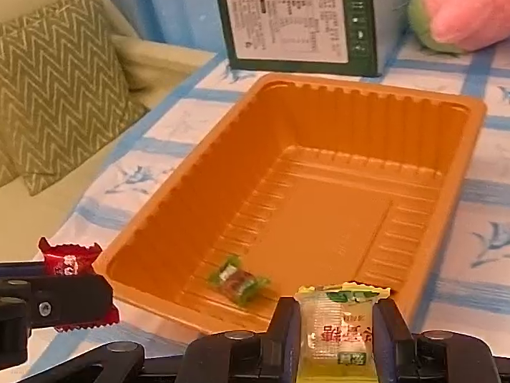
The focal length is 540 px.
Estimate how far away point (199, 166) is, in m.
0.42
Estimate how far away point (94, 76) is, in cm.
119.2
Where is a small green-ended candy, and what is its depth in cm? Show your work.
Pixel: (237, 280)
Edges: (218, 267), (260, 298)
Size in pixels = sqrt((260 - 218)**2 + (298 - 267)**2) = 52 px
Physical size ~ 3.9 cm
Distance = focal length * physical size / size in pixels = 540 * 3.9 / 52 = 40.5 cm
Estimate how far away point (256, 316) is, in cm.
37.2
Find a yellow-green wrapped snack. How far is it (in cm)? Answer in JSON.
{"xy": [339, 341], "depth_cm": 12.9}
